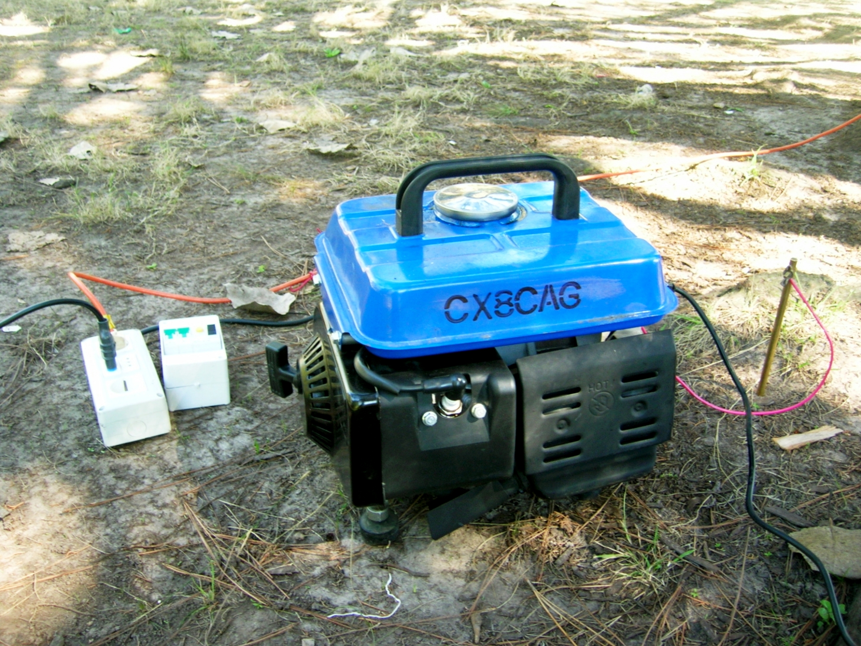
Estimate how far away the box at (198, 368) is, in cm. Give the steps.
Opposite edges: (188, 317), (198, 407)
Real span ≈ 11.9 cm
Span in the image = √((198 − 188)² + (407 − 317)²) = 91 px
Focal length ≈ 920 px
Distance from the camera = focal length × real span / span in the image = 920 × 11.9 / 91 = 120.3 cm
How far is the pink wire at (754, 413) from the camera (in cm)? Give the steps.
Opposite edges: (698, 401), (813, 308)
Real span ≈ 18.6 cm
Span in the image = √((813 − 698)² + (401 − 308)²) = 148 px
Distance from the camera = focal length × real span / span in the image = 920 × 18.6 / 148 = 115.6 cm
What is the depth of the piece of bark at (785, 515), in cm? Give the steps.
Opposite edges: (768, 506), (809, 526)
Real span ≈ 5.1 cm
Span in the image = √((809 − 768)² + (526 − 506)²) = 46 px
Distance from the camera = focal length × real span / span in the image = 920 × 5.1 / 46 = 102.0 cm
